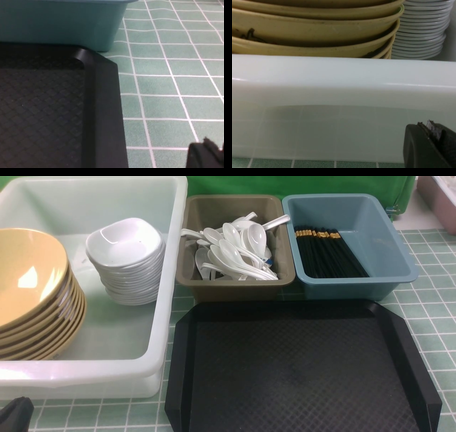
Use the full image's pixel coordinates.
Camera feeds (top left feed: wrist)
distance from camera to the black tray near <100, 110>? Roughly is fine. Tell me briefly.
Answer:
Roughly 28 centimetres.
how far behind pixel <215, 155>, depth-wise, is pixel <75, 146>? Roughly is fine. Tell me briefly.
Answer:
18 centimetres, approximately.
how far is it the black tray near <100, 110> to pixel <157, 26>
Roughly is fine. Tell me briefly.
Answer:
roughly 26 centimetres
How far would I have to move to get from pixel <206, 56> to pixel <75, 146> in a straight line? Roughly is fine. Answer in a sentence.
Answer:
It's about 24 centimetres.
